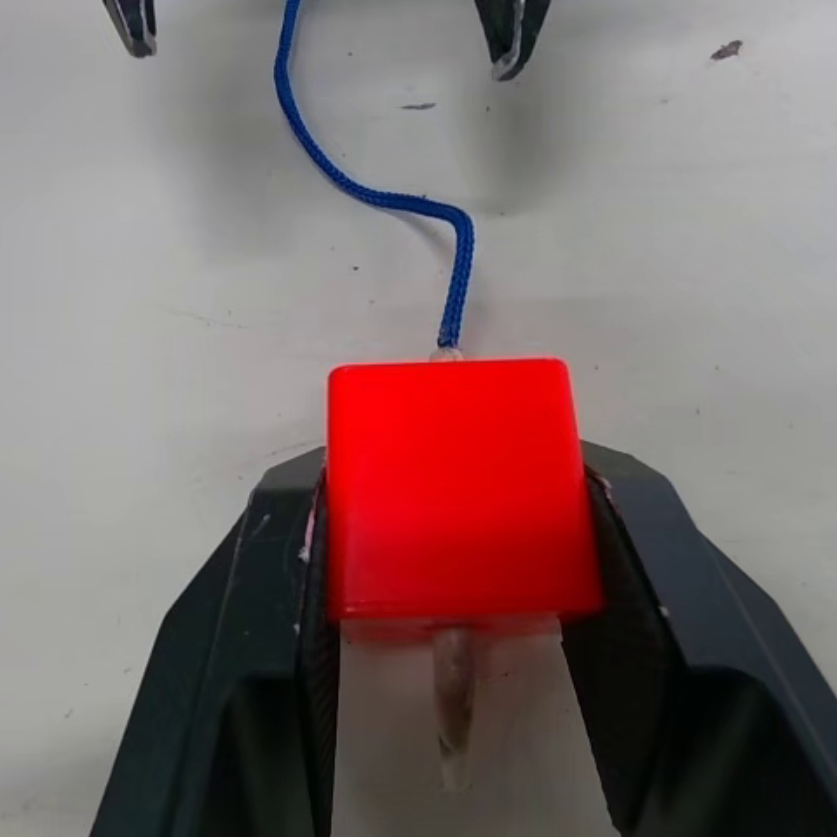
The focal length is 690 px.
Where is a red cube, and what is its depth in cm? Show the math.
Position in the image: (459, 483)
Opposite edges: (460, 359), (465, 622)
Span in the image = √((465 − 460)² + (622 − 359)²) = 263 px
Real span ≈ 3.0 cm
Depth = focal length × real span ÷ span in the image = 690 × 3.0 ÷ 263 = 7.9 cm
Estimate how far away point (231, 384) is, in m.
0.12
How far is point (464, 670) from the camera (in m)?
0.09
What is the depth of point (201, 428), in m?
0.11
